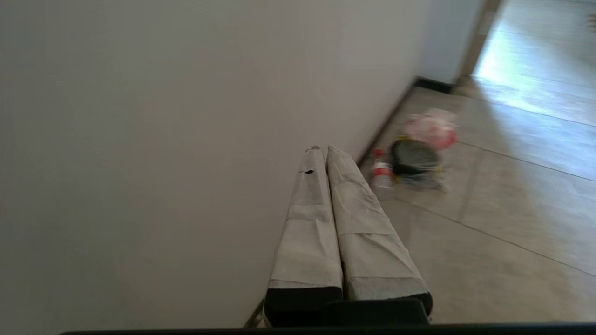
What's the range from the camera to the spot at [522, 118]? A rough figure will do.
Roughly 1.25 meters from the viewpoint.
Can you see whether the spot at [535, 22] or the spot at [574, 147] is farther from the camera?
The spot at [535, 22] is the farther one.
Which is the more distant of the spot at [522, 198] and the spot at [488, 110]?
The spot at [488, 110], I'd say.
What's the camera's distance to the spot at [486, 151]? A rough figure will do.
Approximately 1.12 meters.
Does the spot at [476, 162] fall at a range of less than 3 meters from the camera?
Yes
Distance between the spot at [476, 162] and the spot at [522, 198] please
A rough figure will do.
About 0.19 meters apart.
